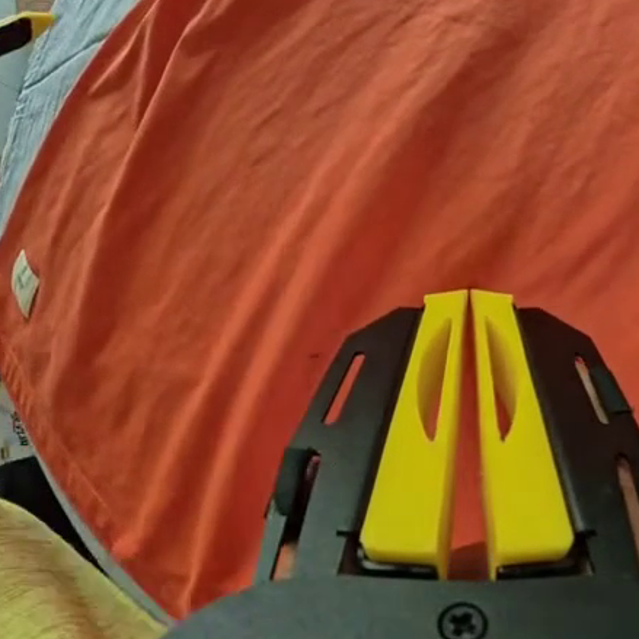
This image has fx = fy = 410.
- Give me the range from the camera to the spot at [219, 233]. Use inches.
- Roughly 6.3 in.
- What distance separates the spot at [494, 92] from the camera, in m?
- I'd estimate 0.117 m.
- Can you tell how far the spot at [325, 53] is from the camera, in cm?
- 14.5 cm from the camera.
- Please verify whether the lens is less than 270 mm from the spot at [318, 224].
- yes
